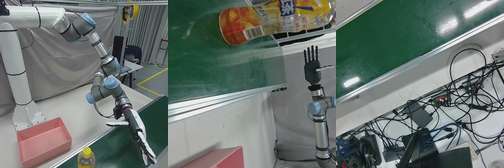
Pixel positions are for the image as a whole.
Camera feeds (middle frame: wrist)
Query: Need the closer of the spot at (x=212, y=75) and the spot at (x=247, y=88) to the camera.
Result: the spot at (x=212, y=75)
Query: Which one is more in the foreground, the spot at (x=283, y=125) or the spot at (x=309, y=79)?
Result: the spot at (x=309, y=79)
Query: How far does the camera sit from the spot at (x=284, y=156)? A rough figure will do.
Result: 1495mm
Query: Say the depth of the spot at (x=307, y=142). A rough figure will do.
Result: 1439mm
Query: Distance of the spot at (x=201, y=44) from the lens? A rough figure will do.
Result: 219mm
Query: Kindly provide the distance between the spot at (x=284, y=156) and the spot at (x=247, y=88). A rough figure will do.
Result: 1339mm
